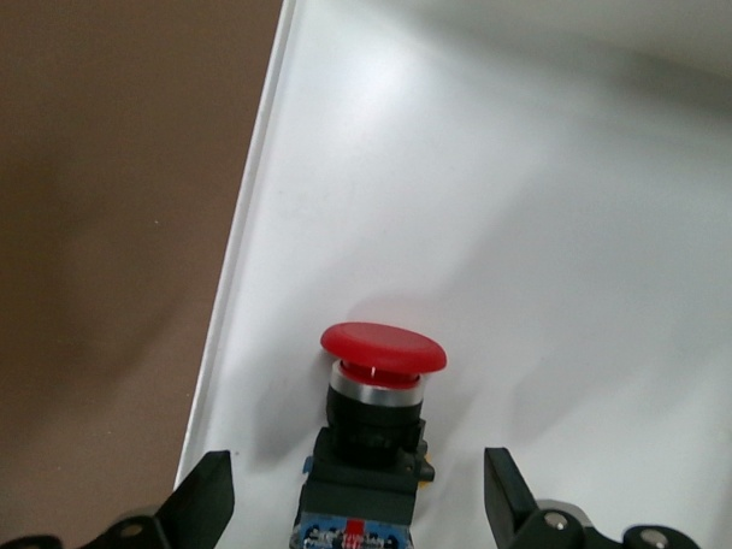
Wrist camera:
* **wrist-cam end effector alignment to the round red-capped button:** 0.9cm right / 4.5cm up
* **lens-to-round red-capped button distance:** 13.1cm
